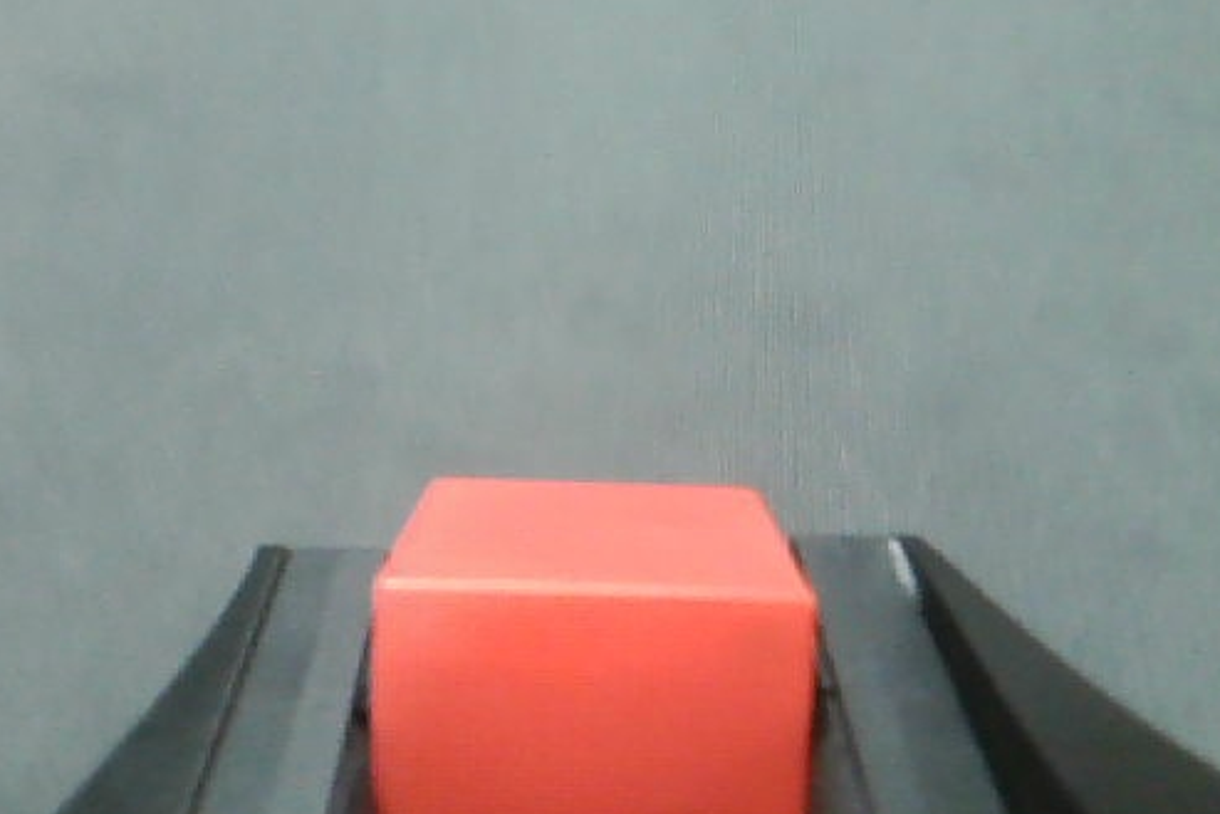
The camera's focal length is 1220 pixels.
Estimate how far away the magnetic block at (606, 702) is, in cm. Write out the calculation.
Physical span ≈ 3.3 cm
Opposite edges: (372, 702), (810, 702)
Apparent span = 810 - 372 = 438 px
Depth = focal length × physical span / apparent span = 1220 × 3.3 / 438 = 9.2 cm
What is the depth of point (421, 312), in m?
0.472
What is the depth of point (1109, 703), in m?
0.087
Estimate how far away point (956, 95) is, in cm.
58.3
